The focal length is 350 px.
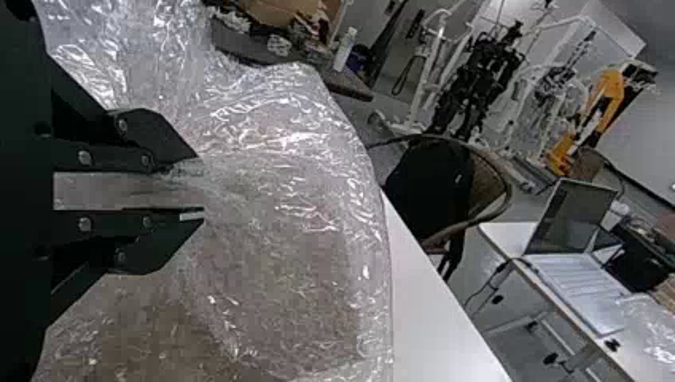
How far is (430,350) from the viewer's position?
40.2 cm

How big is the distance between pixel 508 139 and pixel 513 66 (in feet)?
6.32

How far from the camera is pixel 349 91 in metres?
1.46

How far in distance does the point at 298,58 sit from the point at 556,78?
122.81 inches

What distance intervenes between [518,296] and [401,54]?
133.07 inches

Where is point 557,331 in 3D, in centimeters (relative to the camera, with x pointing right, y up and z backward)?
(119.0, -79.0, -189.7)

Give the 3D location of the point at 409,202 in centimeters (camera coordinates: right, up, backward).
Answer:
(26.6, -5.4, -137.7)

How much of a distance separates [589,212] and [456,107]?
6.923 feet

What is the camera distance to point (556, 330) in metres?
1.91

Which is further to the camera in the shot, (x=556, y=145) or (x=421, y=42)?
(x=556, y=145)

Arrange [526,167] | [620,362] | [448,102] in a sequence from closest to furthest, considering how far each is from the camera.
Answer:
[620,362], [448,102], [526,167]

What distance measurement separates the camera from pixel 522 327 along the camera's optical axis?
1.89m

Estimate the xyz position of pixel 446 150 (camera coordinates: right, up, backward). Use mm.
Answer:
(393, 148, -1313)

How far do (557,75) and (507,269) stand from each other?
334.6 centimetres

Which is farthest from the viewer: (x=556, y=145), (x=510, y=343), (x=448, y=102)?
(x=556, y=145)

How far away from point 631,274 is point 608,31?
269.03 inches

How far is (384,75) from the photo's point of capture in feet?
15.04

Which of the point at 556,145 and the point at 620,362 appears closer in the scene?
the point at 620,362

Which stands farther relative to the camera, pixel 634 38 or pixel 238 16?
pixel 634 38

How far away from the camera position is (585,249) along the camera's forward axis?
1117 millimetres

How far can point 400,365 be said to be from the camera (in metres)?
0.37

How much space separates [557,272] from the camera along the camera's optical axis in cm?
92.5

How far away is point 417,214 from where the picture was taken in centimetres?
135.3
